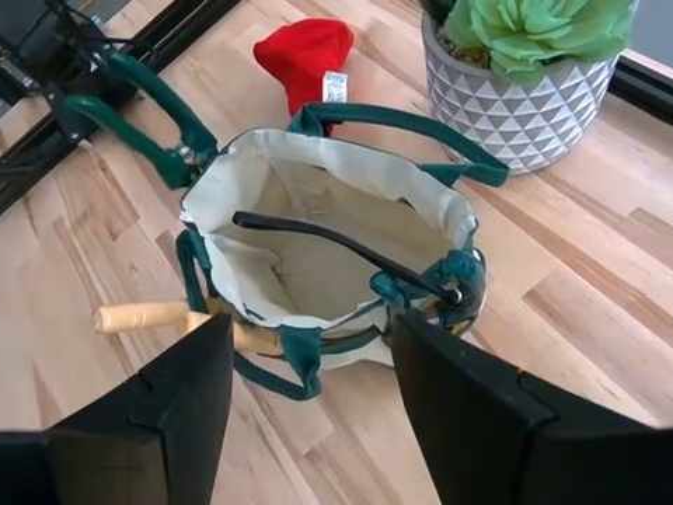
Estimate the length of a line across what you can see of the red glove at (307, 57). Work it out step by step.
Actual size ≈ 9.5 cm
Edges: (276, 78), (352, 30)
Size in the image = √((352 − 276)² + (78 − 30)²) = 90 px
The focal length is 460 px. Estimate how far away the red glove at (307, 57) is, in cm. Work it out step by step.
Depth = focal length × actual size / size in the image = 460 × 9.5 / 90 = 48.6 cm
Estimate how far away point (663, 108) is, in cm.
36.0
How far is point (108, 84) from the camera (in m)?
0.601
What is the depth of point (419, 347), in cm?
8.9
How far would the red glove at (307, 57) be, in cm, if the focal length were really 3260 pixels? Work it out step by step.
Depth = focal length × actual size / size in the image = 3260 × 9.5 / 90 = 344.1 cm
